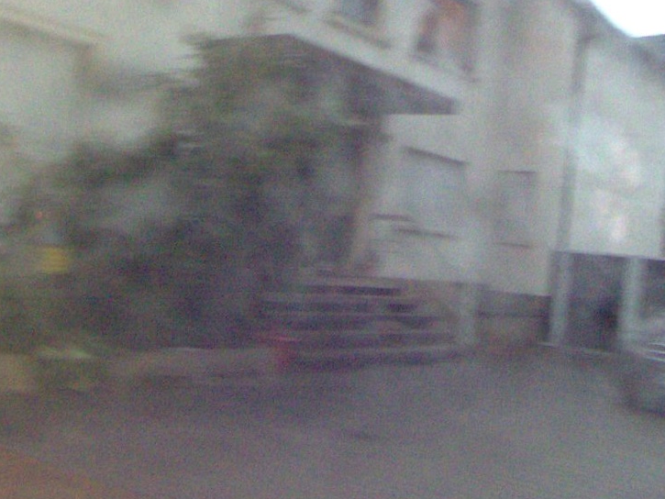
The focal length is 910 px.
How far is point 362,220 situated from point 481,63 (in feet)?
13.9

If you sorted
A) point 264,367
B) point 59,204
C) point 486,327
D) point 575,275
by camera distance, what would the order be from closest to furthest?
1. point 59,204
2. point 264,367
3. point 486,327
4. point 575,275

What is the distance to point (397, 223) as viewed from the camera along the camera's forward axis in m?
14.2

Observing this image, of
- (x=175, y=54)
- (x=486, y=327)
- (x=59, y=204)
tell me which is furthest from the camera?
(x=486, y=327)

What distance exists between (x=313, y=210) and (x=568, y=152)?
8211 mm

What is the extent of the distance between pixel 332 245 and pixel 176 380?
5678mm

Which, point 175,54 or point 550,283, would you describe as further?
point 550,283

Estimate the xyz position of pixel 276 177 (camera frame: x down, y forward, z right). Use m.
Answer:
(-0.66, 8.54, -0.52)

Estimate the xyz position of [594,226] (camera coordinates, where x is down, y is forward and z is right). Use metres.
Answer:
(-0.44, 17.05, 5.01)

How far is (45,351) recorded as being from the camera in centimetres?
705

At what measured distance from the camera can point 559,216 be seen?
1582 cm

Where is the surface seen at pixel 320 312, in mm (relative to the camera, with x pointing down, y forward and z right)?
(725, 10912, -131)

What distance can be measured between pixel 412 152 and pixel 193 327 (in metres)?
7.07

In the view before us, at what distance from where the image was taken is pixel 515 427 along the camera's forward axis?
8014 millimetres

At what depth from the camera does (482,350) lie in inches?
523

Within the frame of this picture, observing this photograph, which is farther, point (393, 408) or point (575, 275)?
point (575, 275)

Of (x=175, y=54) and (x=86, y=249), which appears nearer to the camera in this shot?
(x=86, y=249)

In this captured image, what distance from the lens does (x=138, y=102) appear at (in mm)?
10104

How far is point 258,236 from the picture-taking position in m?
8.65

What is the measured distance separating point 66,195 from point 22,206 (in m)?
0.51

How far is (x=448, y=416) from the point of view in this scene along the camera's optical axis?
320 inches

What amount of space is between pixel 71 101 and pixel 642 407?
22.3ft

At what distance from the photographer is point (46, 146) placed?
943 centimetres
